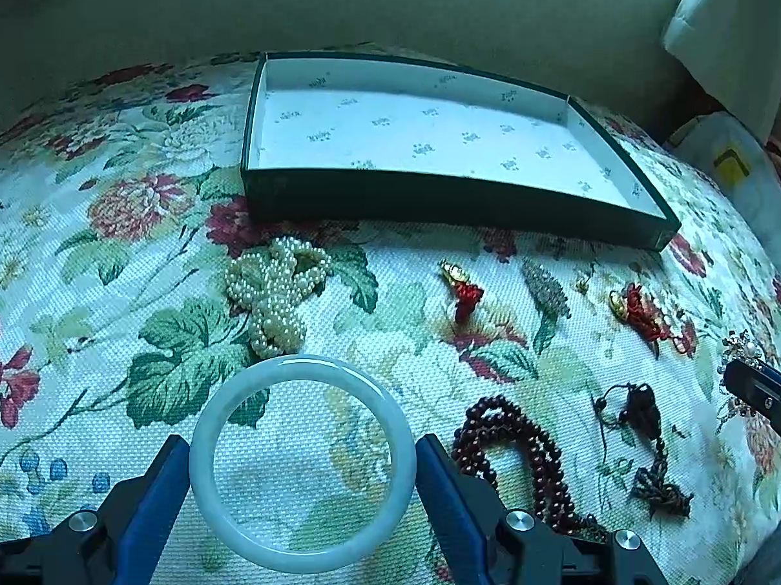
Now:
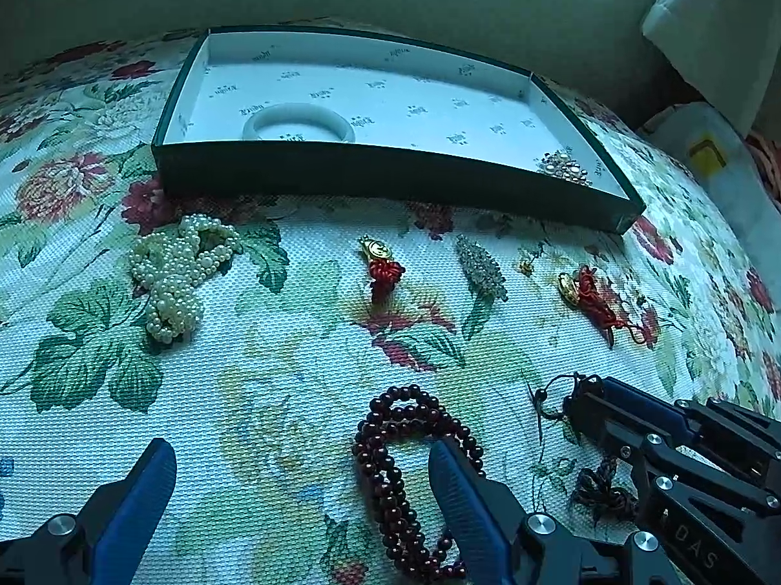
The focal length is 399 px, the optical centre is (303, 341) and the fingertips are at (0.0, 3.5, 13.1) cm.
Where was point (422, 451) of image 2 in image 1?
[508, 455]
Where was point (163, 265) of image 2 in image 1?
[263, 285]
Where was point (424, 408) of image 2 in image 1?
[510, 416]
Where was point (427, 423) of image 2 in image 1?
[512, 430]
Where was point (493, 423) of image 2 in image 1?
[564, 429]
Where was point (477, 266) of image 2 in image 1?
[542, 286]
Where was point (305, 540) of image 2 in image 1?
[411, 540]
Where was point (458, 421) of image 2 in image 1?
[538, 427]
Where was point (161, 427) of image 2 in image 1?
[270, 440]
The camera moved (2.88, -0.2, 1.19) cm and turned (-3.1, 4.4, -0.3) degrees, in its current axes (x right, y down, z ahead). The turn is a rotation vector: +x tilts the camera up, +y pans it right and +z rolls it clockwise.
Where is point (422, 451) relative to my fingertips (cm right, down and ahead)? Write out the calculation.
In image 1: (508, 455)
Lens distortion: too large to triangulate
Estimated depth ≈ 14.4 cm
Right of the camera ≈ 4.6 cm
Down from the camera ≈ 4.2 cm
Offset = (right, down, depth) - fingertips = (4.6, 4.2, 14.4) - (0.0, 3.5, 13.1) = (4.6, 0.7, 1.3) cm
Between the fingers? maybe
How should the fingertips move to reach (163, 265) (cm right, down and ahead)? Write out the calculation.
In image 1: (263, 285)
Lens distortion: too large to triangulate
Estimated depth ≈ 16.3 cm
Right of the camera ≈ -6.1 cm
Down from the camera ≈ -3.3 cm
Offset = (right, down, depth) - fingertips = (-6.1, -3.3, 16.3) - (0.0, 3.5, 13.1) = (-6.1, -6.8, 3.2) cm
Between the fingers? no
